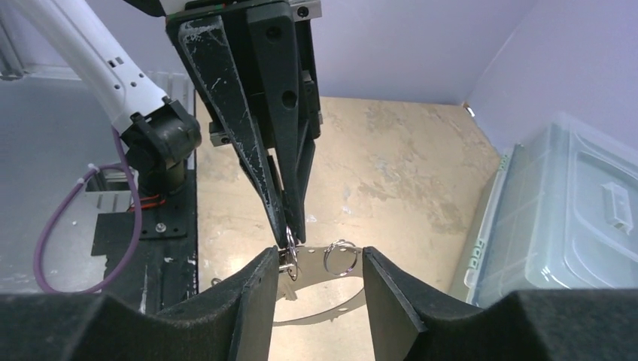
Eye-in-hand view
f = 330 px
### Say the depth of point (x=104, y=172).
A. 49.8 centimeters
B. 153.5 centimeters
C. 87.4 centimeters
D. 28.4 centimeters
A. 49.8 centimeters

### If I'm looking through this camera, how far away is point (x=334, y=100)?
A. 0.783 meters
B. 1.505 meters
A. 0.783 meters

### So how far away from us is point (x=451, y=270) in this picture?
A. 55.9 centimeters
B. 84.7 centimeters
A. 55.9 centimeters

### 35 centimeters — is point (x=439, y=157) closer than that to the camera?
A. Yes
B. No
B. No

